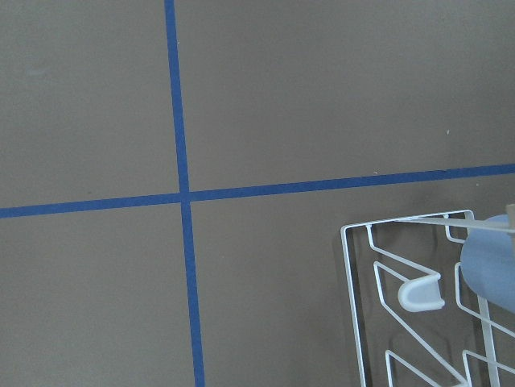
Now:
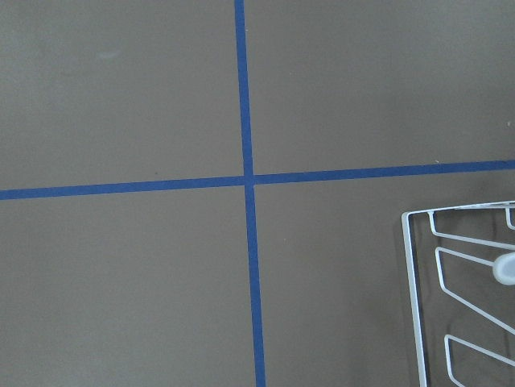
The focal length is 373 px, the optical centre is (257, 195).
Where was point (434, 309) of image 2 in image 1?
[375, 323]
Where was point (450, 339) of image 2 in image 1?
[390, 355]
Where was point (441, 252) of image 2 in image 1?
[379, 267]
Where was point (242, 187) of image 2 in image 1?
[178, 204]
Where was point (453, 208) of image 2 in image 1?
[392, 220]
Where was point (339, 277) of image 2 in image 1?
[278, 294]
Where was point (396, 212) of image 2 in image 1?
[335, 226]
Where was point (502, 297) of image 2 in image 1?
[444, 309]
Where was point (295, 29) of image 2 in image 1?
[229, 41]
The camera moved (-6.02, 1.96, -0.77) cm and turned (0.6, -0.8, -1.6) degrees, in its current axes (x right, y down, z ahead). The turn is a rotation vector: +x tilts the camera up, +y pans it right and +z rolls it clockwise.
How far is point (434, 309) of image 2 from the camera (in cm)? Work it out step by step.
In image 1: (375, 323)
Lens distortion: small
With the camera's turn undone = (375, 323) rotated by (-0.6, 0.8, 1.6) degrees = (377, 331)
Parallax in x = 377 - 434 = -57 px
Pixels from centre = 377 - 257 = 120 px
Depth = (focal length * move right - pixels from centre * move ahead) / parallax = (373 * (-6.02) - 120 * (-0.77)) / (-57) = (-2245.46 - (-92.4)) / (-57) = -2153.06 / (-57) = 37.8 cm
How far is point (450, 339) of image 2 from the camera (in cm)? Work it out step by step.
In image 1: (390, 355)
Lens distortion: small
With the camera's turn undone = (390, 355) rotated by (-0.6, 0.8, 1.6) degrees = (392, 364)
Parallax in x = 392 - 450 = -58 px
Pixels from centre = 392 - 257 = 135 px
Depth = (focal length * move right - pixels from centre * move ahead) / parallax = (373 * (-6.02) - 135 * (-0.77)) / (-58) = (-2245.46 - (-103.95)) / (-58) = -2141.51 / (-58) = 36.9 cm
